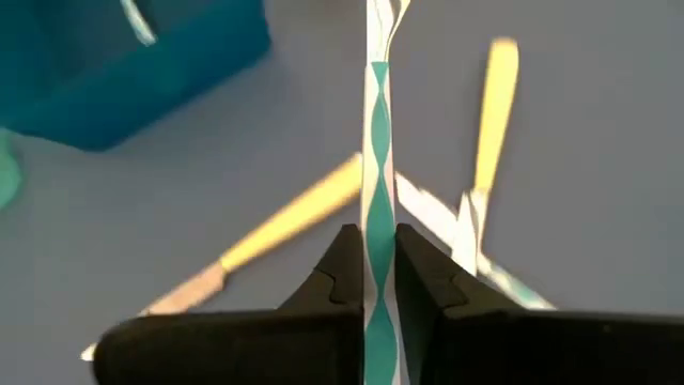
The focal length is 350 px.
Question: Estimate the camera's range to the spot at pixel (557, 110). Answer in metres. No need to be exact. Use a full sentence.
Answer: As far as I can tell, the spot at pixel (557, 110) is 0.24 meters from the camera.

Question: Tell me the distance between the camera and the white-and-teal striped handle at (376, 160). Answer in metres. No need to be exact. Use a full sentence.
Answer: From the viewpoint of this photo, the white-and-teal striped handle at (376, 160) is 0.10 meters away.

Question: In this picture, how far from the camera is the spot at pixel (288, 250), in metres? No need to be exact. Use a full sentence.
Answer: The picture puts the spot at pixel (288, 250) at a depth of 0.23 meters.

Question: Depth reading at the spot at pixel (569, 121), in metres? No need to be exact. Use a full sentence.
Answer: From the viewpoint of this photo, the spot at pixel (569, 121) is 0.24 meters away.

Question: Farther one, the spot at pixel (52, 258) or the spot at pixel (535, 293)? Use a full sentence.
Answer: Between the spot at pixel (52, 258) and the spot at pixel (535, 293), the object deeper in the scene is the spot at pixel (52, 258).

